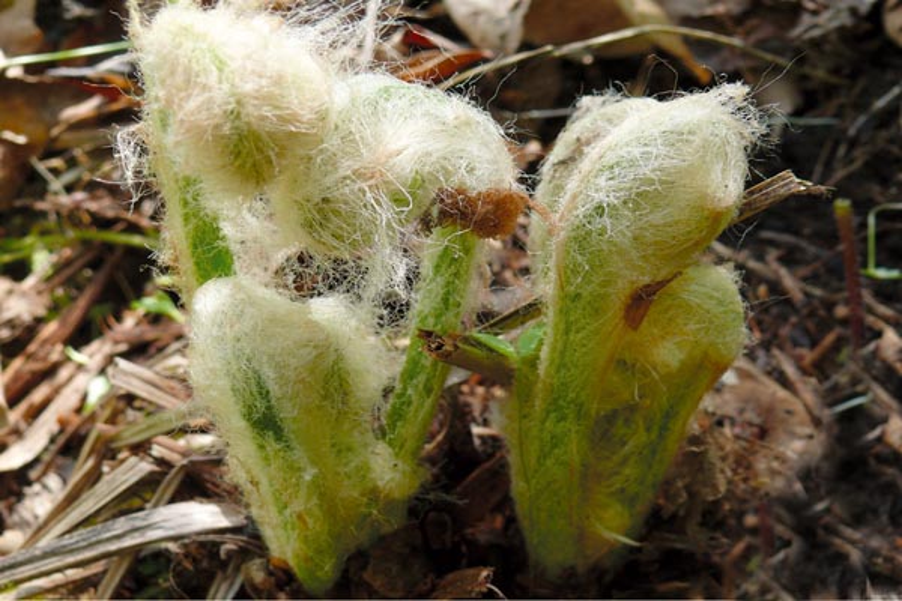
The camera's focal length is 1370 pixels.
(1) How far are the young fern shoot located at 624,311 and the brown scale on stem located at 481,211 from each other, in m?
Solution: About 0.026 m
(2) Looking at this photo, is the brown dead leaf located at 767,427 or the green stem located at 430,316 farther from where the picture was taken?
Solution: The brown dead leaf
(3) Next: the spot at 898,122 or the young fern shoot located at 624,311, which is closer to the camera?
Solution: The young fern shoot located at 624,311
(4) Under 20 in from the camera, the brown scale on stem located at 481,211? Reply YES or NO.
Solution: YES
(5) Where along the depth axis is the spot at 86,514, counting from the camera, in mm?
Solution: About 249 mm
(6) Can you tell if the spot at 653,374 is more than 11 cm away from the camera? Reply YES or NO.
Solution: YES
